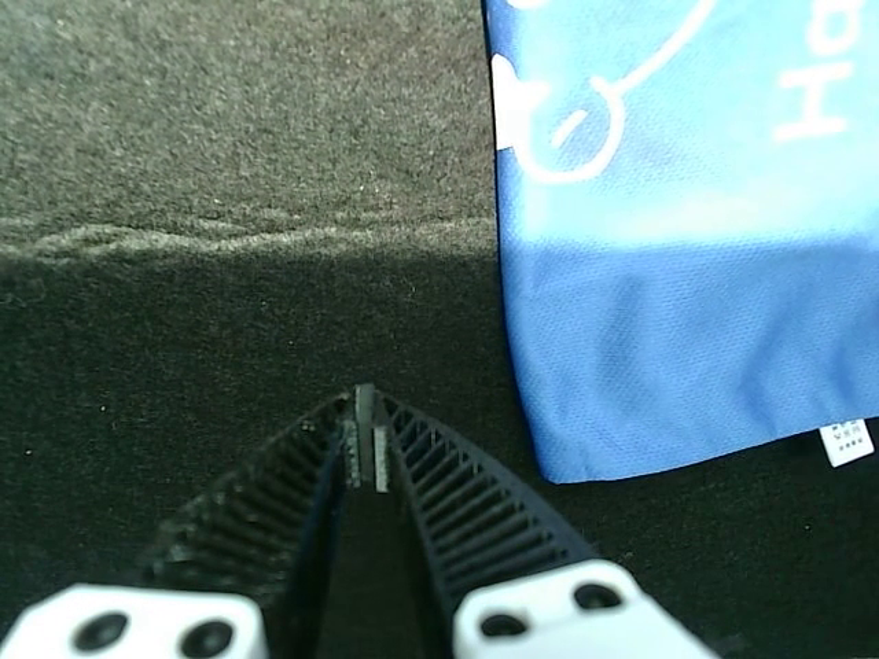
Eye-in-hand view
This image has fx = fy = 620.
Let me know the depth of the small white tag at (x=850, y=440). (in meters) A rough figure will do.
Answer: 0.22
